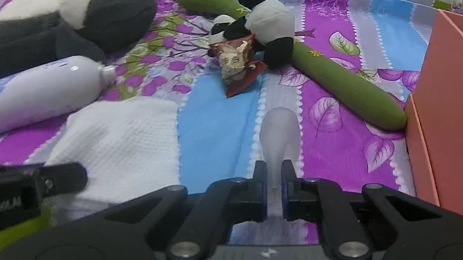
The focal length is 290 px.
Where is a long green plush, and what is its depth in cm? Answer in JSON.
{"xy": [354, 92], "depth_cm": 27.8}
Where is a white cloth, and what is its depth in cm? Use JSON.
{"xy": [125, 142], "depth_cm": 18.7}
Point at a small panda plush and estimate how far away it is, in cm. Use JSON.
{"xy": [270, 21], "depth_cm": 30.7}
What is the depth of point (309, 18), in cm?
44.2
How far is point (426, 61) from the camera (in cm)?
22.2
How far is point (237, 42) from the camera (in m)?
0.303
